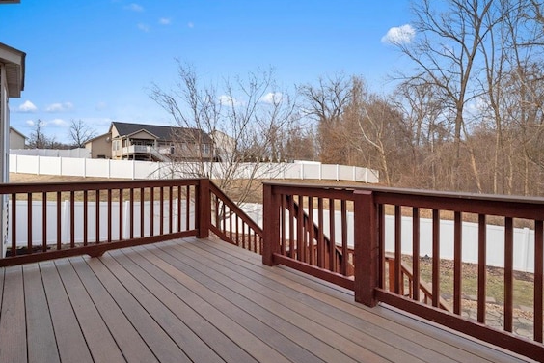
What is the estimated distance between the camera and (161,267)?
3401 millimetres

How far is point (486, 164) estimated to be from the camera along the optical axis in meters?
10.2

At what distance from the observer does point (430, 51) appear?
11.8 m

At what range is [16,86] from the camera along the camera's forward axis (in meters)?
6.00

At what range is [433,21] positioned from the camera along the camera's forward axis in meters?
11.5

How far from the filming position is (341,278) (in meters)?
2.70

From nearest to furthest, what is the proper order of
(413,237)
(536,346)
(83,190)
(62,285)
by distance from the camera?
(536,346), (413,237), (62,285), (83,190)

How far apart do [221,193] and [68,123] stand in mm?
35254

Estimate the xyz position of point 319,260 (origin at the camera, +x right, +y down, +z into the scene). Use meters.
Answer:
(0.43, 0.71, 3.00)

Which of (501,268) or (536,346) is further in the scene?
(501,268)

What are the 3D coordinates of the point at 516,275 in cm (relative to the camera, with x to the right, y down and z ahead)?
(564, 217, 771)

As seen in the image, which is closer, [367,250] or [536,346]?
[536,346]

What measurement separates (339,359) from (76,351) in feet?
4.71

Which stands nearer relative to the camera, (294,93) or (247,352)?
(247,352)

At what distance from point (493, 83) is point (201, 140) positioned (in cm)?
862

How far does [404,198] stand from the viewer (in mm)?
2298

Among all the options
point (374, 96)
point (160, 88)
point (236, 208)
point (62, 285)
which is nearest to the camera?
point (62, 285)

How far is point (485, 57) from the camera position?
10501 millimetres

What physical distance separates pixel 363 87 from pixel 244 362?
626 inches

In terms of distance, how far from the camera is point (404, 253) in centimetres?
920

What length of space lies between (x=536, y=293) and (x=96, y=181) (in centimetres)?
395

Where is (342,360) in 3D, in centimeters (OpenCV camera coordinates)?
(37, 94, 176)

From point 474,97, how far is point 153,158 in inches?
474
